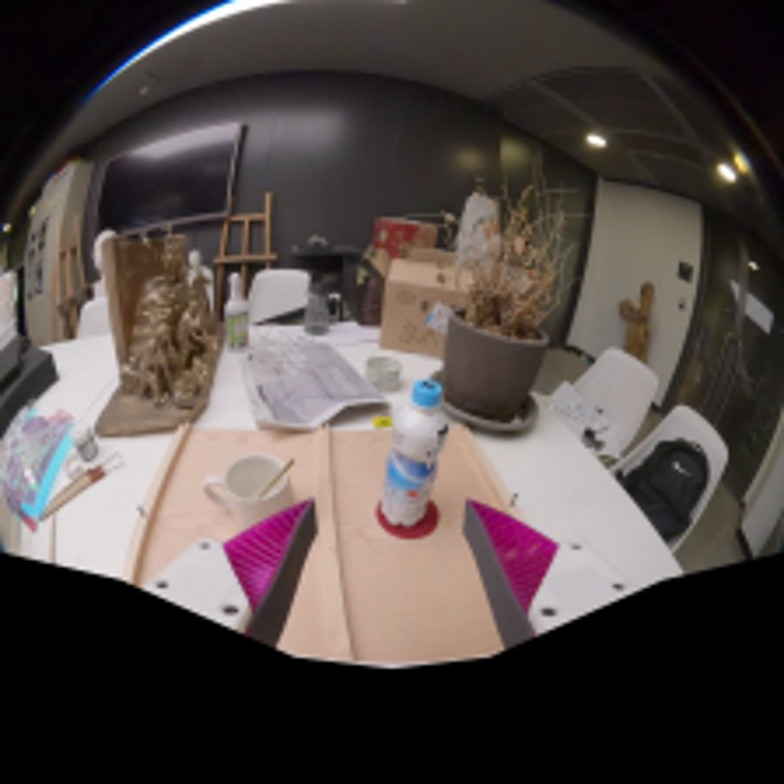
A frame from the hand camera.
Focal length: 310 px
[request] I'm curious how wide the bottle at (421,428) is. (in inches)
[reply] Around 1.8 inches
[request] Checking: how far is the bottle at (421,428) from my camera right now? (in inches)
[reply] Around 12.6 inches
